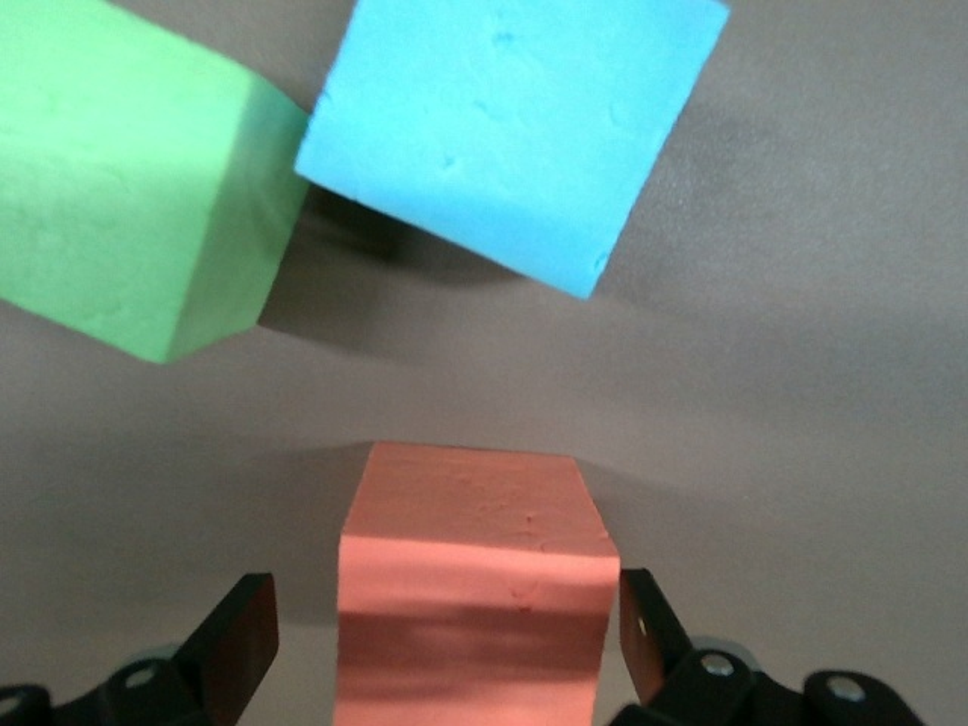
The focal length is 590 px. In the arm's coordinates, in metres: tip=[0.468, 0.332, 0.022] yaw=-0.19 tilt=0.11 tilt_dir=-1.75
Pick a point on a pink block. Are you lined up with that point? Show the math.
Pink block: pixel (478, 558)
Spot straight below the gripper: (449, 578)
Gap right in the image ~ 0.008 m
Gap up in the image ~ 0.025 m
Image right, in the arm's axes = (cos(yaw), sin(yaw)) = (cos(-0.19), sin(-0.19)) = (0.982, -0.189)
Image up, in the arm's axes = (-sin(yaw), cos(yaw)) = (0.189, 0.982)
Move = gap right * image right + gap up * image up = 0.008 * (0.982, -0.189) + 0.025 * (0.189, 0.982) = (0.013, 0.023) m
Target = tip + move = (0.468, 0.332) + (0.013, 0.023) = (0.481, 0.355) m
Length of the move = sqrt(0.013**2 + 0.023**2) = 0.026 m
Lined up (within 0.02 m)? 0.026 >= 0.02, so no
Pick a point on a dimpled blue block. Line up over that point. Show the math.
Dimpled blue block: pixel (505, 127)
Spot straight below the gripper: (449, 578)
Gap right in the image ~ 0.014 m
Gap up in the image ~ 0.113 m
Image right, in the arm's axes = (cos(yaw), sin(yaw)) = (cos(-0.19), sin(-0.19)) = (0.982, -0.189)
Image up, in the arm's axes = (-sin(yaw), cos(yaw)) = (0.189, 0.982)
Move = gap right * image right + gap up * image up = 0.014 * (0.982, -0.189) + 0.113 * (0.189, 0.982) = (0.035, 0.108) m
Target = tip + move = (0.468, 0.332) + (0.035, 0.108) = (0.503, 0.440) m
Length of the move = sqrt(0.035**2 + 0.108**2) = 0.114 m
Lined up before moving (within 0.02 m)? 0.114 >= 0.02, so no
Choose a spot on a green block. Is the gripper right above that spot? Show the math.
Green block: pixel (153, 192)
Spot straight below the gripper: (449, 578)
Gap right in the image ~ -0.051 m
Gap up in the image ~ 0.102 m
Image right, in the arm's axes = (cos(yaw), sin(yaw)) = (cos(-0.19), sin(-0.19)) = (0.982, -0.189)
Image up, in the arm's axes = (-sin(yaw), cos(yaw)) = (0.189, 0.982)
Move = gap right * image right + gap up * image up = -0.051 * (0.982, -0.189) + 0.102 * (0.189, 0.982) = (-0.031, 0.110) m
Target = tip + move = (0.468, 0.332) + (-0.031, 0.110) = (0.437, 0.442) m
Length of the move = sqrt((-0.031)**2 + 0.110**2) = 0.114 m
Lined up (within 0.02 m)? 0.114 >= 0.02, so no
